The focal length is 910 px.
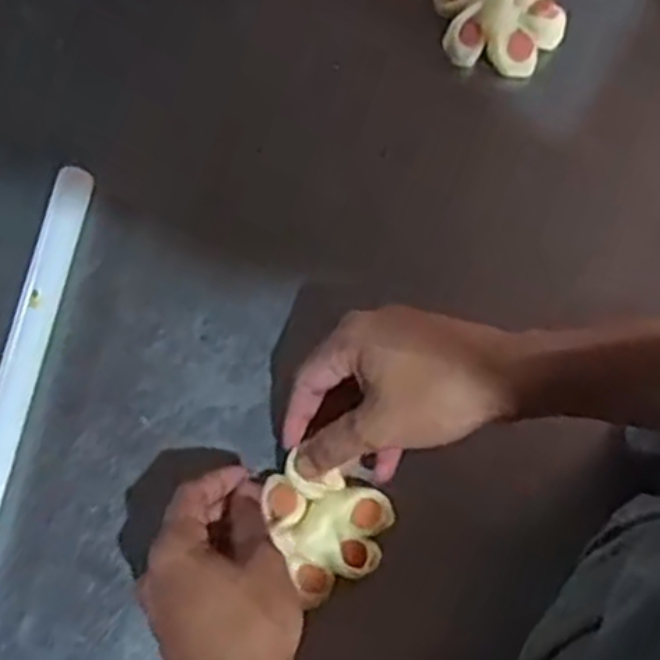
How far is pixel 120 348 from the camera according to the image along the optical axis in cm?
53.6

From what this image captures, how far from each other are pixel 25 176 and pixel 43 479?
0.198m

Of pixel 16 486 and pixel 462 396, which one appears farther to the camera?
pixel 16 486

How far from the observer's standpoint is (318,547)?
1.592 feet

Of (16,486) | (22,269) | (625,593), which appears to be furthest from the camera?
(22,269)

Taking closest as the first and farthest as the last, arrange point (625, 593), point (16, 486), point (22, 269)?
1. point (625, 593)
2. point (16, 486)
3. point (22, 269)

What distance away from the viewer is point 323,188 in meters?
0.598

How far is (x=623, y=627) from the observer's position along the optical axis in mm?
368

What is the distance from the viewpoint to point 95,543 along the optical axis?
1.638ft

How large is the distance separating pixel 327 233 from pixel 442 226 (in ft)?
0.243

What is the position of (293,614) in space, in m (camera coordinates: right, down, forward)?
(-0.016, 0.127, 0.397)

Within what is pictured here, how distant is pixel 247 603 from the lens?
39.5 centimetres

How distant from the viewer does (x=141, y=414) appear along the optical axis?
1.726ft

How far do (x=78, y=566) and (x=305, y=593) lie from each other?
12.9cm

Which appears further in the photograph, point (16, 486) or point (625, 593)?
point (16, 486)

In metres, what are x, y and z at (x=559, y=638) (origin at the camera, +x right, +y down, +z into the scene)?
(0.106, 0.143, 0.418)

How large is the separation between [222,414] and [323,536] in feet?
0.313

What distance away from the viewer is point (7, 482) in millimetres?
501

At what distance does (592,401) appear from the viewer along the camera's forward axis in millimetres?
411

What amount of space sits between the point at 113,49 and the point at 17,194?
113 mm

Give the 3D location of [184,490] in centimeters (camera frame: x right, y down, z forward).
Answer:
(-7.5, 8.2, 45.9)

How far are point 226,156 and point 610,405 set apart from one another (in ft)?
0.991

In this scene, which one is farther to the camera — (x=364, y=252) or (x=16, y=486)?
(x=364, y=252)
